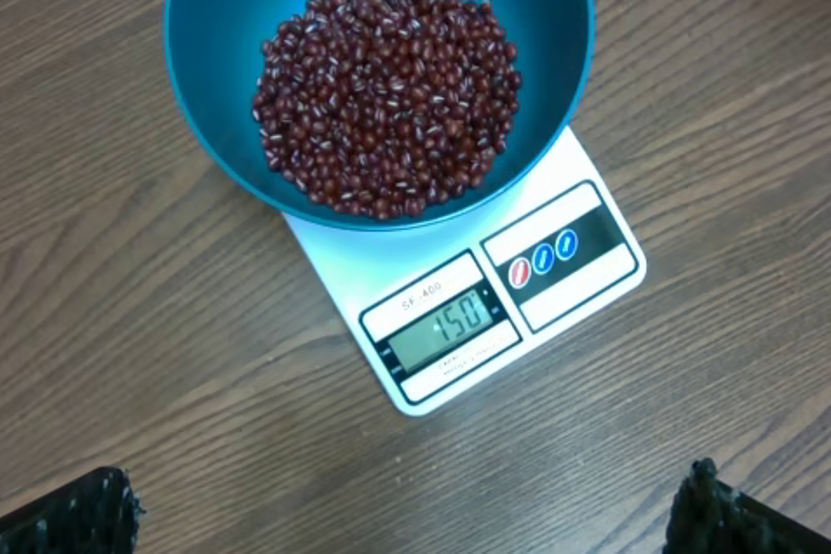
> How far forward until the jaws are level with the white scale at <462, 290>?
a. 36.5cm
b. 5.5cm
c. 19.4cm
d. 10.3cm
c
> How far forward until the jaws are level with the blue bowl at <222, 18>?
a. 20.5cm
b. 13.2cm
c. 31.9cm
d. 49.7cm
a
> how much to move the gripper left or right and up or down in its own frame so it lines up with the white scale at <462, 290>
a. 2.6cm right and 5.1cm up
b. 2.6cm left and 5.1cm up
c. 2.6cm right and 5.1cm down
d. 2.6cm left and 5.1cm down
c
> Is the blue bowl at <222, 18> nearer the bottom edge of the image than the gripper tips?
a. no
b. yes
a
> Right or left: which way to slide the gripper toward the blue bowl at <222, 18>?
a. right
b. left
b
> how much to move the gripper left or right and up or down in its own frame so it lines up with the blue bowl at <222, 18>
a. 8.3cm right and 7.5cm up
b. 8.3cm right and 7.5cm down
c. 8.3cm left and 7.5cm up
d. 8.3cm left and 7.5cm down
c
